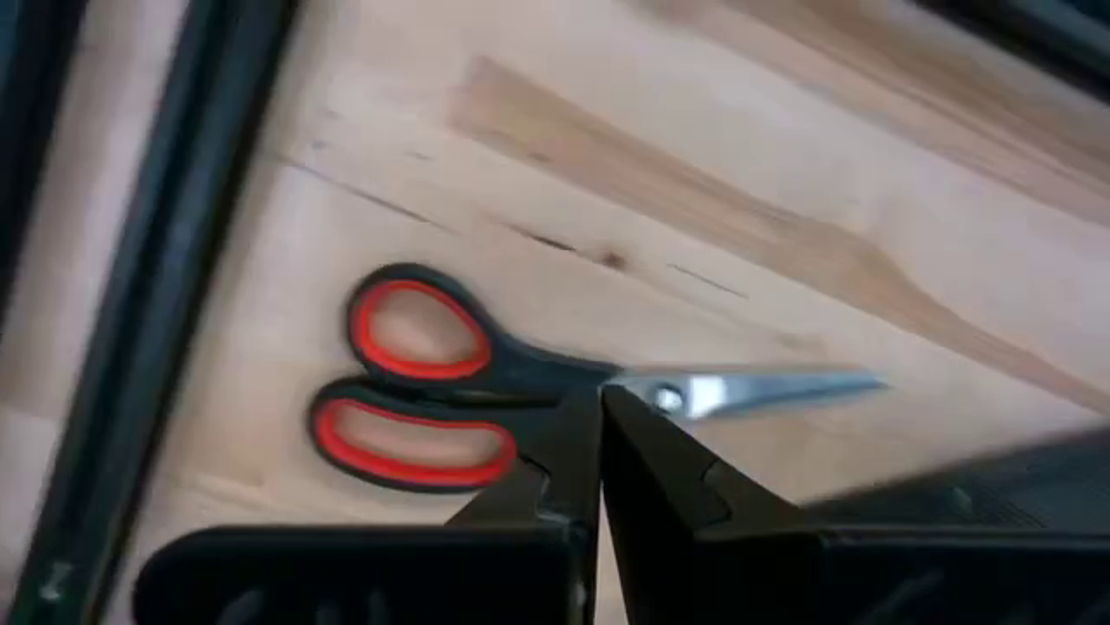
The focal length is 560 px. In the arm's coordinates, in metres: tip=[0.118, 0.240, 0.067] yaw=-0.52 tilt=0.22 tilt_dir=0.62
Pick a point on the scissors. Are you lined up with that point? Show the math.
Scissors: pixel (503, 398)
Spot straight below the gripper: (568, 340)
Offset right in the image: about -0.021 m
Offset up in the image: about -0.018 m
Image right, in the arm's axes = (cos(yaw), sin(yaw)) = (cos(-0.52), sin(-0.52)) = (0.868, -0.497)
Image up, in the arm's axes = (-sin(yaw), cos(yaw)) = (0.497, 0.868)
Move = offset right * image right + offset up * image up = -0.021 * (0.868, -0.497) + (-0.018) * (0.497, 0.868) = (-0.027, -0.005) m
Goal = tip + move = (0.118, 0.240) + (-0.027, -0.005) = (0.091, 0.235) m
Distance to move = sqrt((-0.027)^2 + (-0.005)^2) = 0.027 m
Lined up (within 0.02 m)? 0.027 >= 0.02, so no
